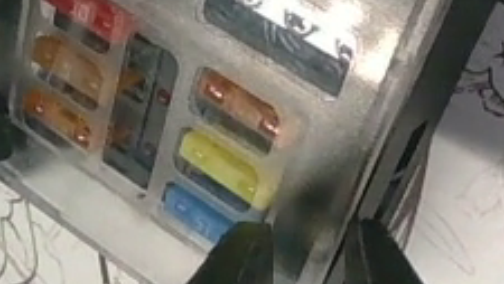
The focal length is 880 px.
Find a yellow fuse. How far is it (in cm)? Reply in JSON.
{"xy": [202, 150], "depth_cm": 15.1}
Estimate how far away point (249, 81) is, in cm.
14.1
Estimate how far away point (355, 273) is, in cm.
12.1
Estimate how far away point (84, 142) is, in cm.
16.5
